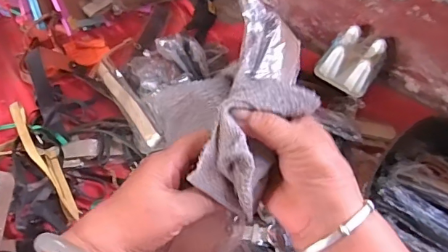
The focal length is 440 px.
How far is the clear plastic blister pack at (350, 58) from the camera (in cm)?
99.8
